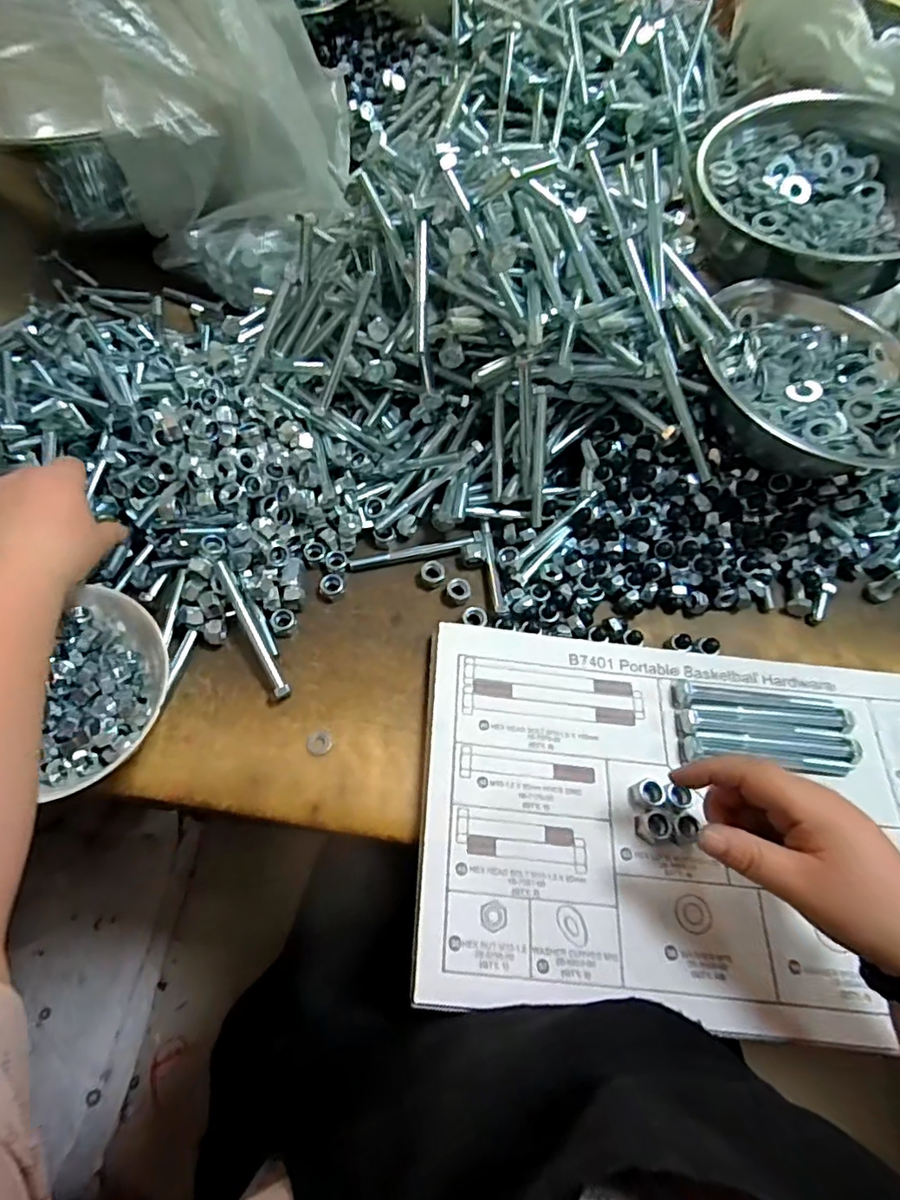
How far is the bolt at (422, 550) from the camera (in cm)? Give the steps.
Edges: (349, 568), (480, 540)
Actual size ≈ 10.5 cm
Size in the image = sqrt((480 - 349)^2 + (568 - 540)^2) = 134 px
Focal length ≈ 590 px
Distance = focal length * actual size / size in the image = 590 * 10.5 / 134 = 46.2 cm
